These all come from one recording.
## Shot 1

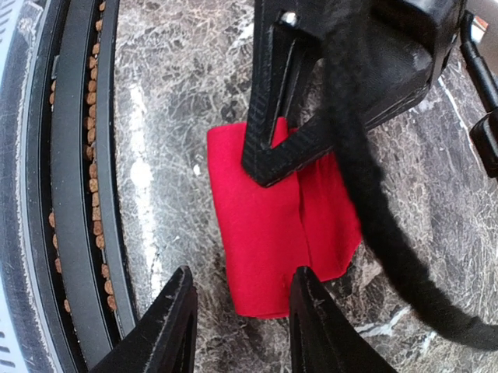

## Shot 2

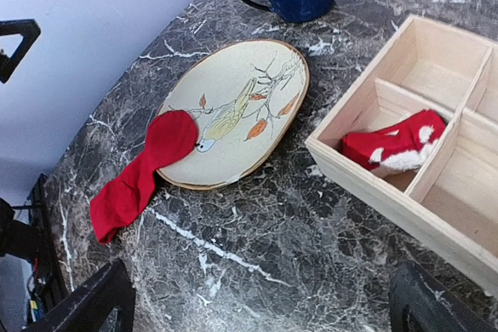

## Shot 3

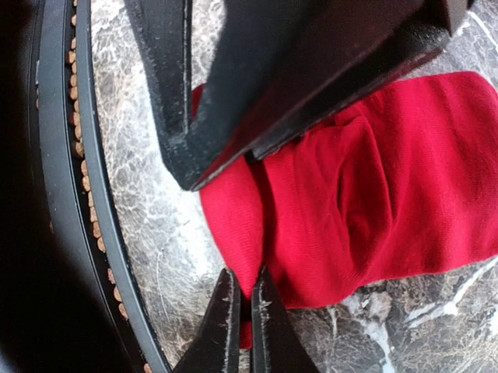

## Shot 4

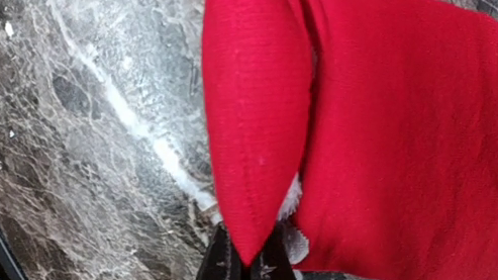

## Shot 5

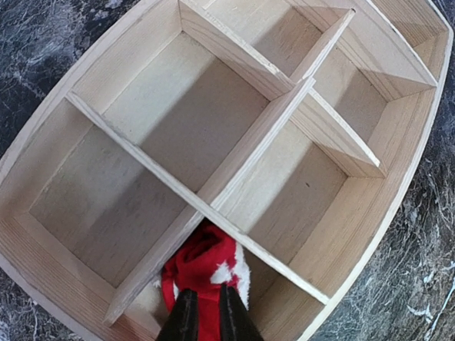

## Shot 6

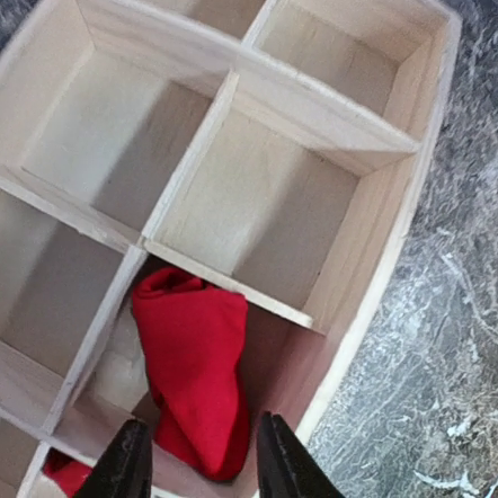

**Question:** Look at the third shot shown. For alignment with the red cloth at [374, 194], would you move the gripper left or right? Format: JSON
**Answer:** {"answer": "right"}

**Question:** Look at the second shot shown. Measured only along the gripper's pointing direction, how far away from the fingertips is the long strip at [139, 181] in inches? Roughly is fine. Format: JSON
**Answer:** {"answer_in": 9}

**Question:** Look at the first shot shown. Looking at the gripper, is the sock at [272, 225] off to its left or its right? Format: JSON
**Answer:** {"answer": "right"}

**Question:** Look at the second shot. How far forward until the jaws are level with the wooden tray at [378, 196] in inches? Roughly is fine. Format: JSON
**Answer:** {"answer_in": 4}

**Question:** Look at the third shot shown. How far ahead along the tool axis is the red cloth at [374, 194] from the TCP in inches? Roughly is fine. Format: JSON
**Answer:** {"answer_in": 1}

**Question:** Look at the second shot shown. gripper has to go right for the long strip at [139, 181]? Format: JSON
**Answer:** {"answer": false}

